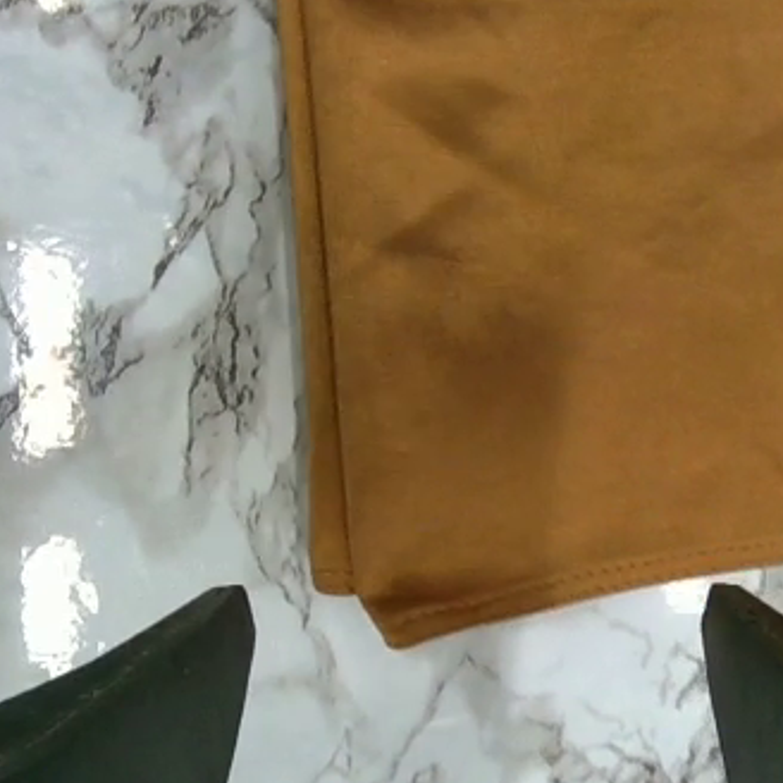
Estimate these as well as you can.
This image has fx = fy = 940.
For the fingers to line up with the brown napkin at (736,239), the hand should shift 5.7 centimetres right.
To be level with the brown napkin at (736,239), the gripper must still advance 9.4 centimetres.
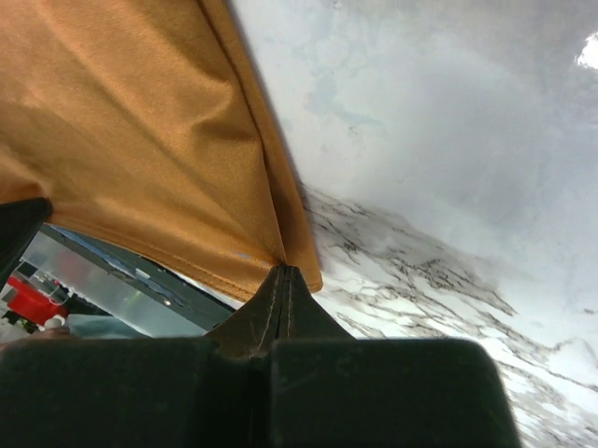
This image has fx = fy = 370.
For the fingers to line up with the cloth at (137,123), the hand should shift 5.8 centimetres left.
To be level with the cloth at (137,123), the gripper must still advance 4.2 centimetres.
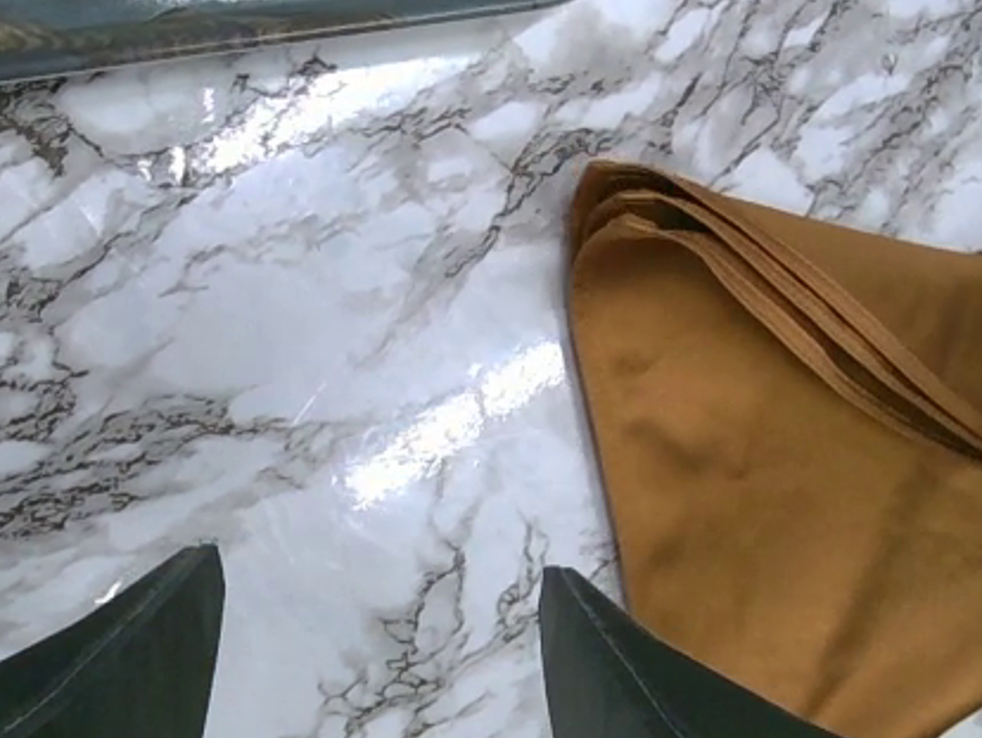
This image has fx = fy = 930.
For the fingers to line up with the rust-orange cloth napkin at (869,520), the hand should shift 16.9 centimetres right.
To be level with the rust-orange cloth napkin at (869,520), the gripper must still advance 11.7 centimetres.
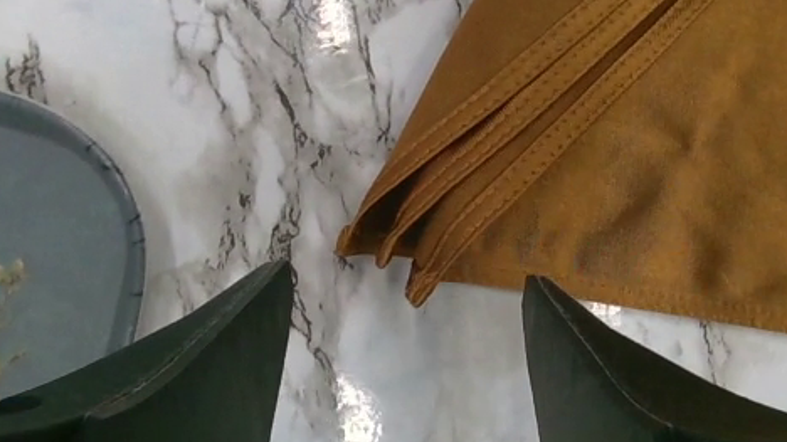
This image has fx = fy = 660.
For the fingers to line up with the rust-orange cloth napkin at (688,110), the hand should shift 8.8 centimetres right.
To be level with the rust-orange cloth napkin at (688,110), the gripper must still advance 7.6 centimetres.
